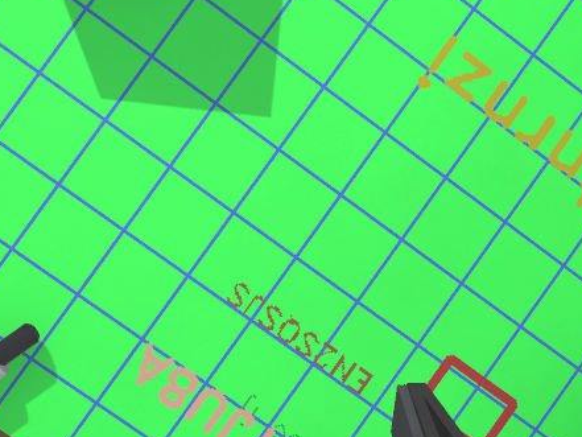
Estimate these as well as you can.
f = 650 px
What distance separates the spot at pixel (99, 264) from the camera?
(A) 0.111 metres
(B) 0.157 metres
Answer: (B) 0.157 metres
How far off is the spot at pixel (15, 134) from whoever took this picture?
(A) 0.298 metres
(B) 0.153 metres
(C) 1.129 metres
(D) 0.581 metres
Answer: (B) 0.153 metres
Could you estimate how far the spot at pixel (219, 12) is from the camera?
(A) 0.338 metres
(B) 0.159 metres
(C) 0.720 metres
(D) 1.532 metres
Answer: (B) 0.159 metres
What's the distance to the spot at pixel (494, 380) from the camera position?
(A) 0.171 metres
(B) 0.120 metres
Answer: (A) 0.171 metres
